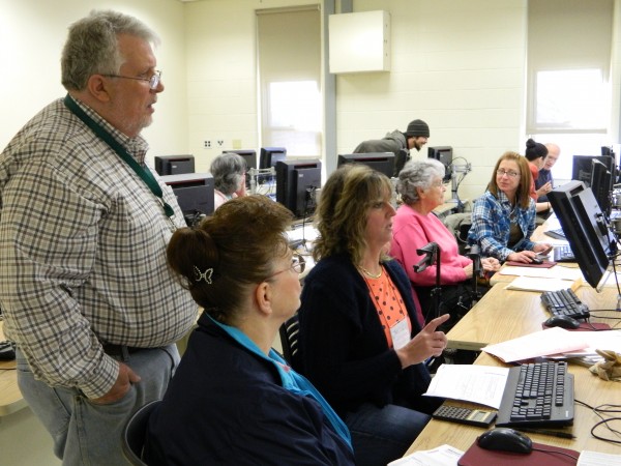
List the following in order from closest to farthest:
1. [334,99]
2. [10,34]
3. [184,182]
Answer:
1. [184,182]
2. [10,34]
3. [334,99]

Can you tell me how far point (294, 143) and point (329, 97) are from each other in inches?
32.6

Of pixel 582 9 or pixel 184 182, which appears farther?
pixel 582 9

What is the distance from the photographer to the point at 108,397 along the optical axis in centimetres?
164

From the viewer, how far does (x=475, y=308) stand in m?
2.73

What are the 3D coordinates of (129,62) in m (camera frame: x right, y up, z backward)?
(-0.47, 0.44, -1.73)

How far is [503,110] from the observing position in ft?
24.6

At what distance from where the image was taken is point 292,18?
8.39 meters

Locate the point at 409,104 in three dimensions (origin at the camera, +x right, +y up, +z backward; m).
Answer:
(1.17, 1.52, -7.94)

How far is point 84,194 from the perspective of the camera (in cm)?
158

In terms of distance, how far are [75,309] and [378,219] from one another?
3.51 ft

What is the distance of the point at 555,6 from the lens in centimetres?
733

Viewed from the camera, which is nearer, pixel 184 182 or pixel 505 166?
pixel 184 182

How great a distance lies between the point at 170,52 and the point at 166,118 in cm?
86

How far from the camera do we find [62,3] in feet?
22.5

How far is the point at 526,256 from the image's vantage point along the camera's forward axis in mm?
3682

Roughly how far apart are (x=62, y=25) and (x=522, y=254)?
537cm

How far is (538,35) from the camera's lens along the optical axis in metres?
7.46

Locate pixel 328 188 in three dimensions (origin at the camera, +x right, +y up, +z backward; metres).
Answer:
(0.06, 0.15, -2.32)

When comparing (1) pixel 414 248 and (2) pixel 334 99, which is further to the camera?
(2) pixel 334 99

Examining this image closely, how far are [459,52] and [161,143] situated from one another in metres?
3.75

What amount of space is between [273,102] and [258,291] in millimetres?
7627

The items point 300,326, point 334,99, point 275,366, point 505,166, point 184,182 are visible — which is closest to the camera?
point 275,366
